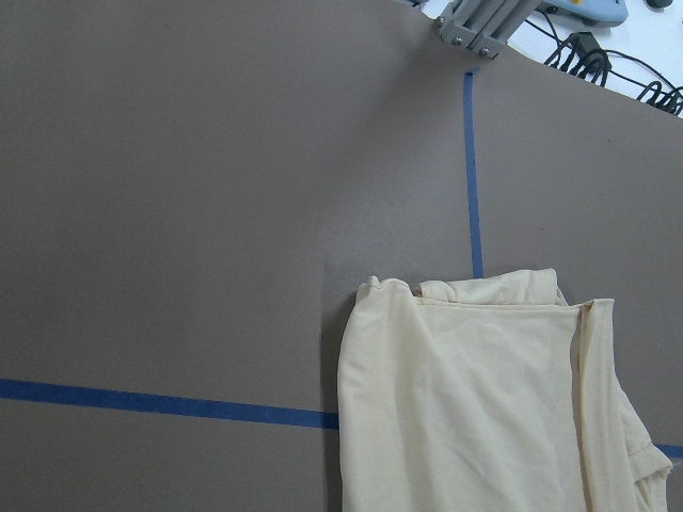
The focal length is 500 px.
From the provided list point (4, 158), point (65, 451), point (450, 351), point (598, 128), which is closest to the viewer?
point (65, 451)

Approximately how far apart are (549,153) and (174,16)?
1.213 ft

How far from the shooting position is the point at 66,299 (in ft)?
0.96

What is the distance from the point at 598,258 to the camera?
471mm

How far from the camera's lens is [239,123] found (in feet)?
1.25

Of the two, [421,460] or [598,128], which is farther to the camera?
[598,128]

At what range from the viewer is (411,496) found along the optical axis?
322 mm

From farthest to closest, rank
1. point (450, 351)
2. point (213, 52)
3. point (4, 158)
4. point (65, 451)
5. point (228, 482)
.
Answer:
point (213, 52) → point (450, 351) → point (4, 158) → point (228, 482) → point (65, 451)

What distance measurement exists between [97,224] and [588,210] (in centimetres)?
43.7

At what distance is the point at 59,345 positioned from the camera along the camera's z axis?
283 millimetres

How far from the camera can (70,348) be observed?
284mm

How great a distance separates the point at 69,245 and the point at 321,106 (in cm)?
22.3

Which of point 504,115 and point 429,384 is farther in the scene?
point 504,115

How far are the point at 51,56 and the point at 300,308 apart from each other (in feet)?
0.81

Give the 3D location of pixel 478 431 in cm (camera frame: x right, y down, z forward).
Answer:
(9.8, 12.4, 35.6)

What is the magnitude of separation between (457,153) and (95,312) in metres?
0.33

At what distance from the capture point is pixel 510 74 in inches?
20.67

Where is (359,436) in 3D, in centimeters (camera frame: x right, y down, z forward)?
(1.1, 11.6, 32.3)

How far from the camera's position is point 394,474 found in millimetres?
323

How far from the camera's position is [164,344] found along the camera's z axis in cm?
30.3

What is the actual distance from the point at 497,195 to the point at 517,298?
9.8cm

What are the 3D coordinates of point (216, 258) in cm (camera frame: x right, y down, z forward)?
(-8.5, 0.0, 33.5)

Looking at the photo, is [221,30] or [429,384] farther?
[221,30]
